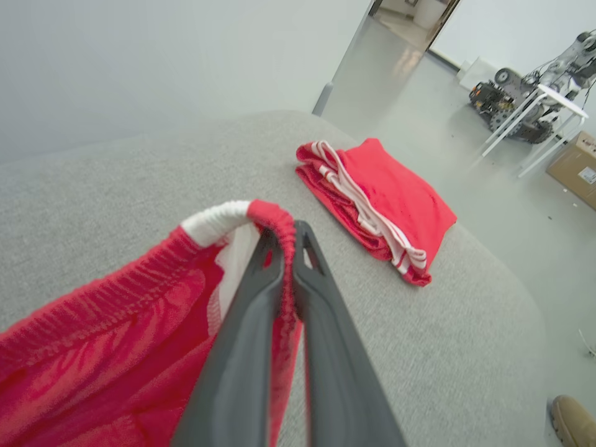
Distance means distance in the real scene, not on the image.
point-to-point distance the spot at pixel (x=231, y=44)–the spot at pixel (x=554, y=350): 1.298 m
which farther the spot at pixel (x=488, y=155) vs the shoe at (x=578, y=421): the spot at pixel (x=488, y=155)
distance between the spot at pixel (x=100, y=23) and the shoe at (x=578, y=421): 1.247 m
nearer item, the spot at pixel (x=554, y=350) vs the spot at pixel (x=100, y=23): the spot at pixel (x=100, y=23)
farther of the spot at pixel (x=477, y=216) and the spot at pixel (x=231, y=44): the spot at pixel (x=477, y=216)
deeper object, the spot at pixel (x=566, y=316) vs the spot at pixel (x=382, y=303): the spot at pixel (x=566, y=316)
